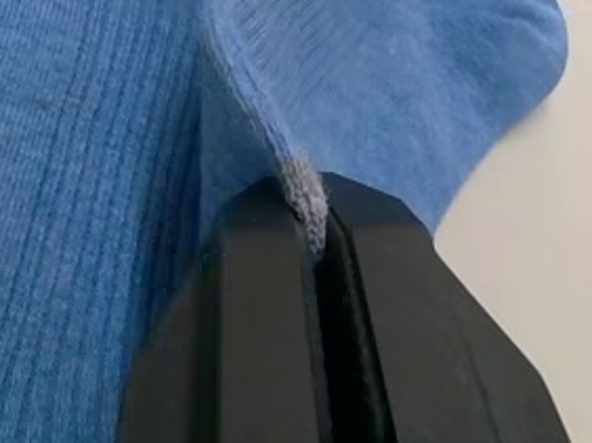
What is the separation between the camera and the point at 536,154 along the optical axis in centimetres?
21.6

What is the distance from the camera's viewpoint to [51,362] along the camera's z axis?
0.118 meters

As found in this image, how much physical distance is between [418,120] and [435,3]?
0.041 meters

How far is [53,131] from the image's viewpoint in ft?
0.437

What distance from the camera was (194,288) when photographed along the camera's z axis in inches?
2.91

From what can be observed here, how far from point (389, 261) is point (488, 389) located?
14 millimetres

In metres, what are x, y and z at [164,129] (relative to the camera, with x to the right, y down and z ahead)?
(-0.023, -0.016, 0.144)

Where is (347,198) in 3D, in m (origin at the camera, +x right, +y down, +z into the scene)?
(0.005, -0.002, 0.084)

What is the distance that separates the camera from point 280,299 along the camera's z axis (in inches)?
2.71

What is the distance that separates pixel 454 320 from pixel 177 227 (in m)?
0.075

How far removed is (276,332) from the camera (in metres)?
0.066

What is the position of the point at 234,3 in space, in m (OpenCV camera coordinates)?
(-0.009, -0.032, 0.120)

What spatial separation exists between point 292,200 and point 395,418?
2.8 centimetres

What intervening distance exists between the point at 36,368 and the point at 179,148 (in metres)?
0.046

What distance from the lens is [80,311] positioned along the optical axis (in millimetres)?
123

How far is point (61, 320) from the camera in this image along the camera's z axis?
0.120 m

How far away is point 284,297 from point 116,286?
6.4 cm

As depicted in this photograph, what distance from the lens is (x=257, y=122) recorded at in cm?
9.5
